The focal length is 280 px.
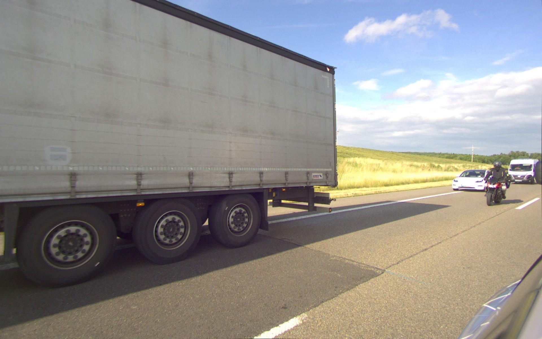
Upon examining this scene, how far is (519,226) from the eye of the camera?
7.06m

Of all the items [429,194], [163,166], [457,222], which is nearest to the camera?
[163,166]

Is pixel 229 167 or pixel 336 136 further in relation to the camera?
pixel 336 136

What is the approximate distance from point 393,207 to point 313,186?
16.2ft

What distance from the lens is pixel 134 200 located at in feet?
13.8

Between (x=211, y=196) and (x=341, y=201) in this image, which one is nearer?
(x=211, y=196)

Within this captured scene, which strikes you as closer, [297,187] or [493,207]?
[297,187]

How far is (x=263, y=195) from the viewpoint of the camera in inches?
231

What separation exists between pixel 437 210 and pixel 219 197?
8.05 metres

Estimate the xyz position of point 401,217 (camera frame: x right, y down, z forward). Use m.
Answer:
(3.99, 1.46, 8.30)

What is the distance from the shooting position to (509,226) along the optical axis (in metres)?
7.02

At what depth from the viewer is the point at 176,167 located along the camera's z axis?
171 inches

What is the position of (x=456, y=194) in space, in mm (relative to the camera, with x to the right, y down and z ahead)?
(10605, 1505, 15689)

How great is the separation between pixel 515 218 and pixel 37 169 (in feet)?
36.9

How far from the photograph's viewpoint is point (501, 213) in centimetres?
921

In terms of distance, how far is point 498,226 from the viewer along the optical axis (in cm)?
708

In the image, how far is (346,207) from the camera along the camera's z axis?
10.5 meters

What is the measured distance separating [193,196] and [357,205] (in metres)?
7.99

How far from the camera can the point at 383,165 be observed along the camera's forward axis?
2010 inches

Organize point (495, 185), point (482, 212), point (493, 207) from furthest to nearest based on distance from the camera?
point (495, 185) > point (493, 207) > point (482, 212)

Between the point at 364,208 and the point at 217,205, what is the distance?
6.76 metres

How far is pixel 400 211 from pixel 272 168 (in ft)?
19.9

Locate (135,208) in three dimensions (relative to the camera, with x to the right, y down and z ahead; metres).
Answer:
(-2.07, 0.64, 4.41)
